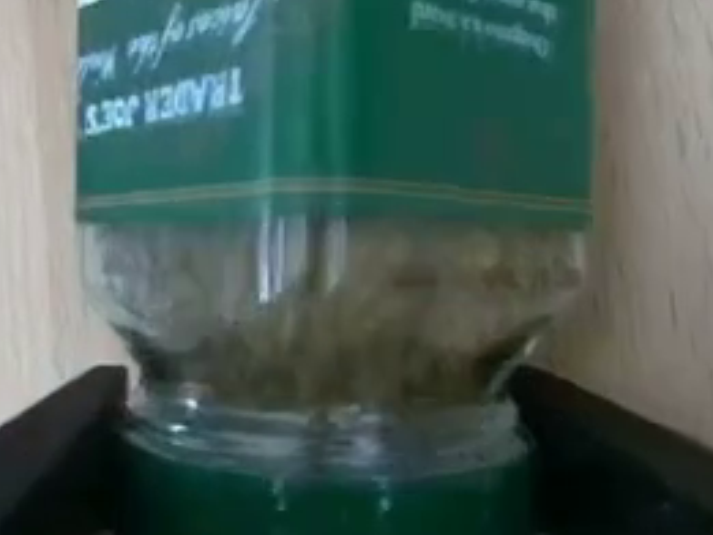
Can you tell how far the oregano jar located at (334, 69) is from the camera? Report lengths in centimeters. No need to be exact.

Somewhere near 8 cm.

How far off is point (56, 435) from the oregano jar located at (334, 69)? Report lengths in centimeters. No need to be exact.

Just about 4 cm.

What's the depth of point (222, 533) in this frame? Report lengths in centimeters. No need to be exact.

Point (222, 533) sits about 8 cm away.

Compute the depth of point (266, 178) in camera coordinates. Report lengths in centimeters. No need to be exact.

Depth: 8 cm.

